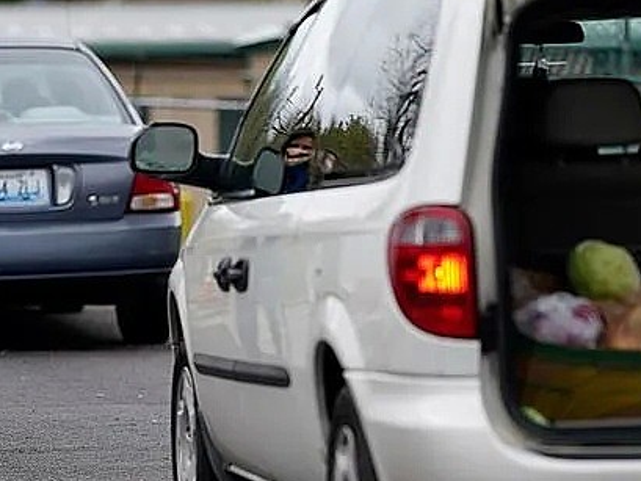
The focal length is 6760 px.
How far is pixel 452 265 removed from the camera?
15.5 m

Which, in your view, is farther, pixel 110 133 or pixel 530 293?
pixel 110 133

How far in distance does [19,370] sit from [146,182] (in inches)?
79.7

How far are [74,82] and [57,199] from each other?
1.84 metres

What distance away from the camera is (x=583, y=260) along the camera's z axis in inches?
677

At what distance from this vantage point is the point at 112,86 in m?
36.1

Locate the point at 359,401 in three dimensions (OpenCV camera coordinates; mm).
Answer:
(92, 381, 15957)

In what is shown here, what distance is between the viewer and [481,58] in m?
15.9

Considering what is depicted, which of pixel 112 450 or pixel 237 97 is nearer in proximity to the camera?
pixel 112 450

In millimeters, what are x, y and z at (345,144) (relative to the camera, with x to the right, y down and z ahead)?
(64, -243, 17224)

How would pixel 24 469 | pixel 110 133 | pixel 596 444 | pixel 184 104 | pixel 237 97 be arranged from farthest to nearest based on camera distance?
pixel 237 97
pixel 184 104
pixel 110 133
pixel 24 469
pixel 596 444

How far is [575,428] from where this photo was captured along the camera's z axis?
15387mm

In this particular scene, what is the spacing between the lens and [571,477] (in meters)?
15.2

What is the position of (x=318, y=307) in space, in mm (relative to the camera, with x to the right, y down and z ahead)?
(-4, 167, 16718)

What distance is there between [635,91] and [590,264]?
0.46 metres

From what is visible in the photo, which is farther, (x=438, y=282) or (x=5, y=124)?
(x=5, y=124)

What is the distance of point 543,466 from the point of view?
49.8 ft

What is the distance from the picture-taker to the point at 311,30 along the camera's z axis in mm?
18823

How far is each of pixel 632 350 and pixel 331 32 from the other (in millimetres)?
2197

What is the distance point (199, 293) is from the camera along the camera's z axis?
19609 mm

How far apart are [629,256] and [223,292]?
6.37 feet

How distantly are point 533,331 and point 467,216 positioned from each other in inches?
36.4

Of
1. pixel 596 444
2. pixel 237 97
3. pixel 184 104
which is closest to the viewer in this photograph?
pixel 596 444
